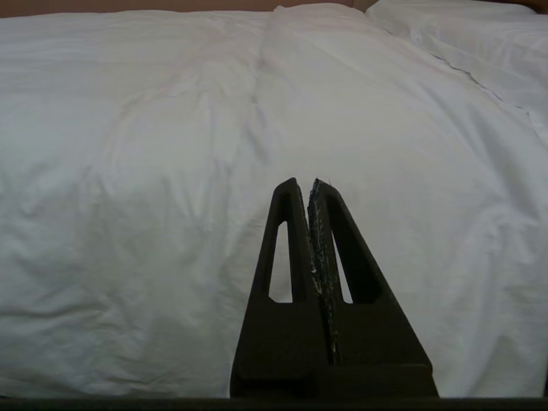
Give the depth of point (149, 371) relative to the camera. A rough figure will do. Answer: 0.52 m
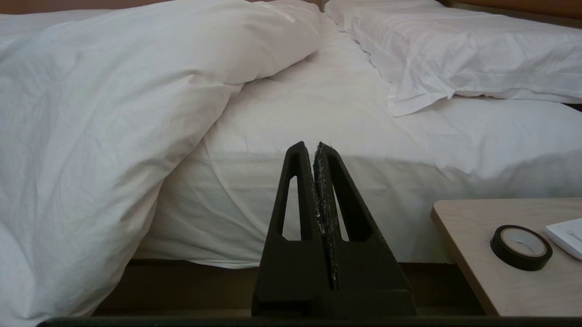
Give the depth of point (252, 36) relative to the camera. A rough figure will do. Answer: 0.53 m
